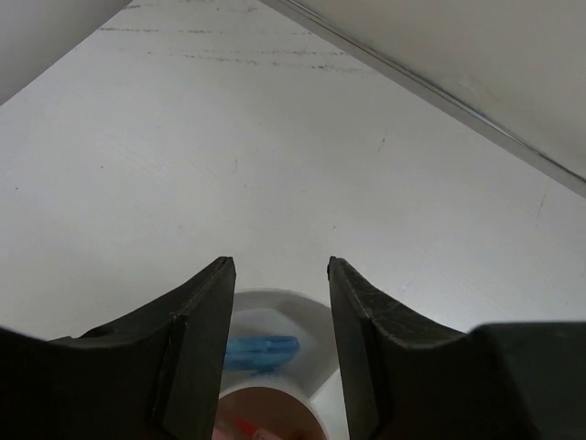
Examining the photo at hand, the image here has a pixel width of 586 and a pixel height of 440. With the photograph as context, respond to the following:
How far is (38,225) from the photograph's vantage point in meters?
0.28

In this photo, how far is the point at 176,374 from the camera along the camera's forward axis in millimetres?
79

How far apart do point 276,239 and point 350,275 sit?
17.5 centimetres

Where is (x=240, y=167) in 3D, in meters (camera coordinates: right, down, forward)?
(-0.047, -0.050, 0.308)

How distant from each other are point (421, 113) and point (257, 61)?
0.538 feet

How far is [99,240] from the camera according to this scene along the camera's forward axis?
28.2 centimetres

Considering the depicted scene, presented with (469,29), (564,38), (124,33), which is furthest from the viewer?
(124,33)

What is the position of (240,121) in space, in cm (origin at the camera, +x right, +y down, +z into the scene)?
(-5.0, -9.3, 32.3)

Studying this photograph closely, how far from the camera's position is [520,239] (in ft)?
0.98

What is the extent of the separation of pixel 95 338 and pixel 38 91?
0.36m

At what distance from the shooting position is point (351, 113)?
1.087ft

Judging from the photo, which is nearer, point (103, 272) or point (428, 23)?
point (103, 272)

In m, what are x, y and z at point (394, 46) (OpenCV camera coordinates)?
(0.098, -0.178, 0.355)

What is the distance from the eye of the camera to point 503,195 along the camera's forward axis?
1.019ft

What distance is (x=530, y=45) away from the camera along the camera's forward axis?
0.28 m

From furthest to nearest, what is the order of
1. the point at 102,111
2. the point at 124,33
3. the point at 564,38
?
the point at 124,33 → the point at 102,111 → the point at 564,38

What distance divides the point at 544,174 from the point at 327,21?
0.26 metres

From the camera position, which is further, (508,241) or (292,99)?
(292,99)

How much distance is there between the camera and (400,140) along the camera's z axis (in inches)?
12.75

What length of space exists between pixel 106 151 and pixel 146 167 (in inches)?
1.55

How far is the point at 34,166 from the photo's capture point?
30.1 centimetres

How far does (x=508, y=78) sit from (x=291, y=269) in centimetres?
24.8
